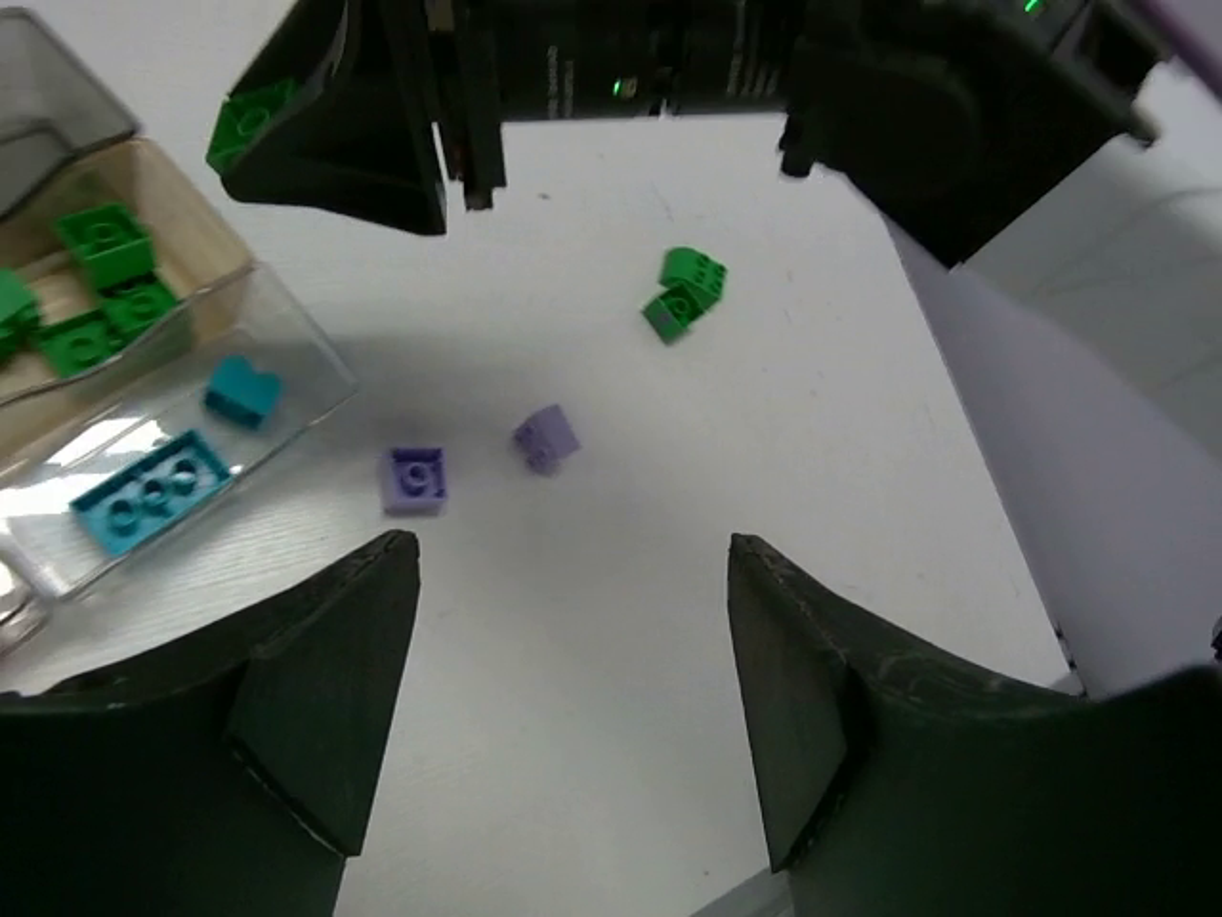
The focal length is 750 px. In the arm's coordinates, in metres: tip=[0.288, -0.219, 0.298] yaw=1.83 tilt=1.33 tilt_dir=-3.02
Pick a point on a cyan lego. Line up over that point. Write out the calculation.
Cyan lego: at (159, 488)
Where the gripper would land: (309, 692)
Gap right in the picture: about -0.087 m
Gap up in the picture: about 0.087 m
Picture right, in the arm's axes = (cos(yaw), sin(yaw)) = (cos(1.83), sin(1.83)) = (-0.256, 0.967)
Picture up, in the arm's axes = (-sin(yaw), cos(yaw)) = (-0.967, -0.256)
Move = gap right * picture right + gap up * picture up = -0.087 * (-0.256, 0.967) + 0.087 * (-0.967, -0.256) = (-0.062, -0.106) m
Goal = tip + move = (0.288, -0.219) + (-0.062, -0.106) = (0.226, -0.325) m
Length of the move = sqrt((-0.062)^2 + (-0.106)^2) = 0.123 m
Already lined up (within 0.02 m)? 0.123 >= 0.02, so no
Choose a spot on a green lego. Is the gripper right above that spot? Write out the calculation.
Green lego: at (104, 237)
Where the gripper would land: (309, 692)
Gap right in the picture: about -0.135 m
Gap up in the picture: about 0.201 m
Picture right, in the arm's axes = (cos(yaw), sin(yaw)) = (cos(1.83), sin(1.83)) = (-0.256, 0.967)
Picture up, in the arm's axes = (-sin(yaw), cos(yaw)) = (-0.967, -0.256)
Move = gap right * picture right + gap up * picture up = -0.135 * (-0.256, 0.967) + 0.201 * (-0.967, -0.256) = (-0.160, -0.182) m
Goal = tip + move = (0.288, -0.219) + (-0.160, -0.182) = (0.128, -0.401) m
Length of the move = sqrt((-0.160)^2 + (-0.182)^2) = 0.242 m
Lined up (within 0.02 m)? 0.242 >= 0.02, so no
